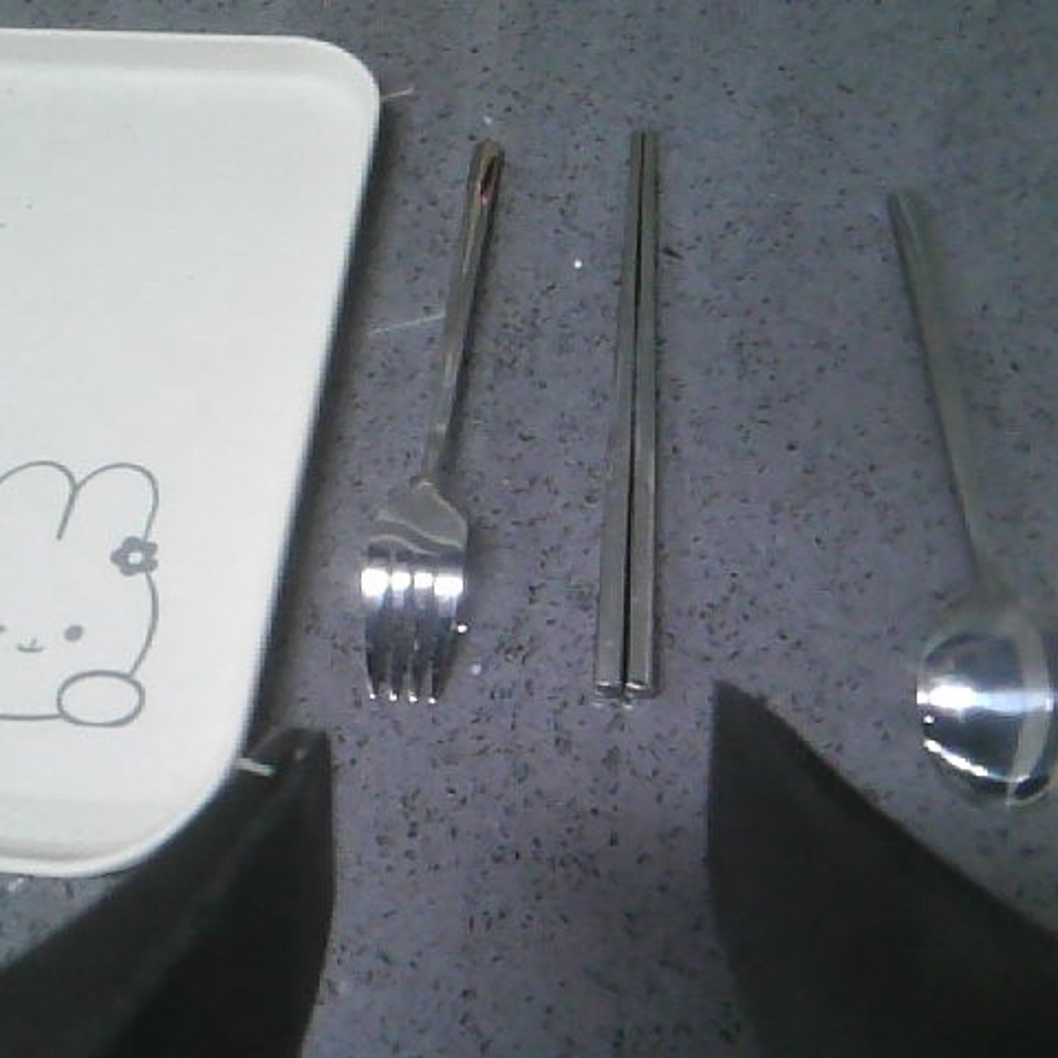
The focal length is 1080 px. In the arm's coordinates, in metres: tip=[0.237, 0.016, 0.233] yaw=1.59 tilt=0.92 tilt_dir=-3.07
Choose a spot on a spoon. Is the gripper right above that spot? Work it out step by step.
Spoon: pixel (999, 673)
Spot straight below the gripper: (575, 983)
Offset right in the picture: about 0.099 m
Offset up in the picture: about 0.063 m
Picture right, in the arm's axes = (cos(yaw), sin(yaw)) = (cos(1.59), sin(1.59)) = (-0.019, 1.000)
Picture up, in the arm's axes = (-sin(yaw), cos(yaw)) = (-1.000, -0.019)
Move = offset right * picture right + offset up * picture up = 0.099 * (-0.019, 1.000) + 0.063 * (-1.000, -0.019) = (-0.065, 0.098) m
Goal = tip + move = (0.237, 0.016) + (-0.065, 0.098) = (0.172, 0.114) m
Length of the move = sqrt((-0.065)^2 + 0.098^2) = 0.118 m
Lined up (within 0.02 m)? 0.118 >= 0.02, so no
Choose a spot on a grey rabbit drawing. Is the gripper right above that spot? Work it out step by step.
Grey rabbit drawing: pixel (38, 627)
Spot straight below the gripper: (575, 983)
Offset right in the picture: about -0.126 m
Offset up in the picture: about 0.081 m
Picture right, in the arm's axes = (cos(yaw), sin(yaw)) = (cos(1.59), sin(1.59)) = (-0.019, 1.000)
Picture up, in the arm's axes = (-sin(yaw), cos(yaw)) = (-1.000, -0.019)
Move = offset right * picture right + offset up * picture up = -0.126 * (-0.019, 1.000) + 0.081 * (-1.000, -0.019) = (-0.079, -0.128) m
Goal = tip + move = (0.237, 0.016) + (-0.079, -0.128) = (0.158, -0.112) m
Length of the move = sqrt((-0.079)^2 + (-0.128)^2) = 0.150 m
Lined up (within 0.02 m)? 0.150 >= 0.02, so no
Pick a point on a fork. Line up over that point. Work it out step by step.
Fork: pixel (415, 556)
Spot straight below the gripper: (575, 983)
Offset right in the picture: about -0.035 m
Offset up in the picture: about 0.096 m
Picture right, in the arm's axes = (cos(yaw), sin(yaw)) = (cos(1.59), sin(1.59)) = (-0.019, 1.000)
Picture up, in the arm's axes = (-sin(yaw), cos(yaw)) = (-1.000, -0.019)
Move = offset right * picture right + offset up * picture up = -0.035 * (-0.019, 1.000) + 0.096 * (-1.000, -0.019) = (-0.095, -0.037) m
Goal = tip + move = (0.237, 0.016) + (-0.095, -0.037) = (0.142, -0.021) m
Length of the move = sqrt((-0.095)^2 + (-0.037)^2) = 0.102 m
Lined up to begin with (within 0.02 m)? 0.102 >= 0.02, so no
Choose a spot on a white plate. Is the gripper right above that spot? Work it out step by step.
White plate: pixel (78, 236)
Spot straight below the gripper: (575, 983)
Offset right in the picture: about -0.141 m
Offset up in the picture: about 0.209 m
Picture right, in the arm's axes = (cos(yaw), sin(yaw)) = (cos(1.59), sin(1.59)) = (-0.019, 1.000)
Picture up, in the arm's axes = (-sin(yaw), cos(yaw)) = (-1.000, -0.019)
Move = offset right * picture right + offset up * picture up = -0.141 * (-0.019, 1.000) + 0.209 * (-1.000, -0.019) = (-0.206, -0.145) m
Goal = tip + move = (0.237, 0.016) + (-0.206, -0.145) = (0.031, -0.129) m
Length of the move = sqrt((-0.206)^2 + (-0.145)^2) = 0.252 m
Lined up (within 0.02 m)? 0.252 >= 0.02, so no
